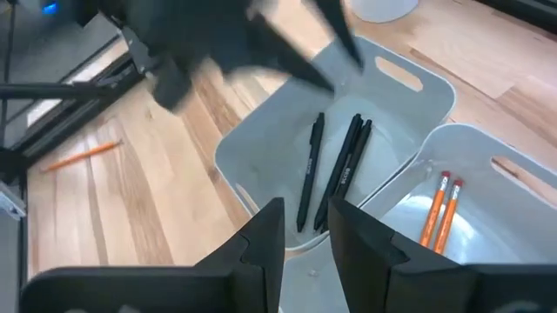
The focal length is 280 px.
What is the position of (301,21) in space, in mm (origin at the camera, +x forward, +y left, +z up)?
(446, -36, 217)

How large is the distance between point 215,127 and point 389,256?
37.7 cm

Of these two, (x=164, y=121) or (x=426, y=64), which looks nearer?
(x=426, y=64)

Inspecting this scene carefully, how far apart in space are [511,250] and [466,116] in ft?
0.442

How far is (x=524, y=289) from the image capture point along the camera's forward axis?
0.036 metres

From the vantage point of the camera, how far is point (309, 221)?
0.298 meters

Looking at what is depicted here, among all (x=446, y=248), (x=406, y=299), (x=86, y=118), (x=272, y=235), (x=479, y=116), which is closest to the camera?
(x=406, y=299)

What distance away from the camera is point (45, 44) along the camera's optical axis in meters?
2.902

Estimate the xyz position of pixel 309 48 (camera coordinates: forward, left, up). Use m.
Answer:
(0.414, -0.045, 0.162)

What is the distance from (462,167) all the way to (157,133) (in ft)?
1.366

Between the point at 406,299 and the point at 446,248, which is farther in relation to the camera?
the point at 446,248

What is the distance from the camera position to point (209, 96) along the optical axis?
448mm

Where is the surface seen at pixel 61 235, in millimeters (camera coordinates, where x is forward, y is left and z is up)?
(433, 337, -119)

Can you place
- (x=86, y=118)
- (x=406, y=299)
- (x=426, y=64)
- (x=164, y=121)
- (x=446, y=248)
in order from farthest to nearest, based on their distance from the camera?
(x=86, y=118)
(x=164, y=121)
(x=426, y=64)
(x=446, y=248)
(x=406, y=299)

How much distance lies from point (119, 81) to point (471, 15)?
559 mm

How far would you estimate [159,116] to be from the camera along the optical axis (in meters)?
0.471

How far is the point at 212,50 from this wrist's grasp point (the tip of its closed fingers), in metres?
0.110

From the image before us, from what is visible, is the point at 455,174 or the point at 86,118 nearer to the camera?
the point at 455,174

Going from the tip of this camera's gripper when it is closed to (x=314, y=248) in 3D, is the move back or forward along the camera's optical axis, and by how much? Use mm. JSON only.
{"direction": "forward", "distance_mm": 116}

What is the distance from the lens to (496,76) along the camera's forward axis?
0.971 feet

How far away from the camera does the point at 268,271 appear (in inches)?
2.55

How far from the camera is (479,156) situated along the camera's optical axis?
0.220m

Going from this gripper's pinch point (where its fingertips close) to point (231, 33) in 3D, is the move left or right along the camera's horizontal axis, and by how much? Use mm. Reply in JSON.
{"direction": "left", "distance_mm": 37}

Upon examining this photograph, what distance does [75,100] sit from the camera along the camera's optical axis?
0.549 meters

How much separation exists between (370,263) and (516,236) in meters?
0.240

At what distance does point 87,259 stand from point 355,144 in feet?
1.297

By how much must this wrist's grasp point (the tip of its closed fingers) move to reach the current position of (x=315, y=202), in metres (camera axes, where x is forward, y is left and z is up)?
(0.197, -0.029, -0.029)
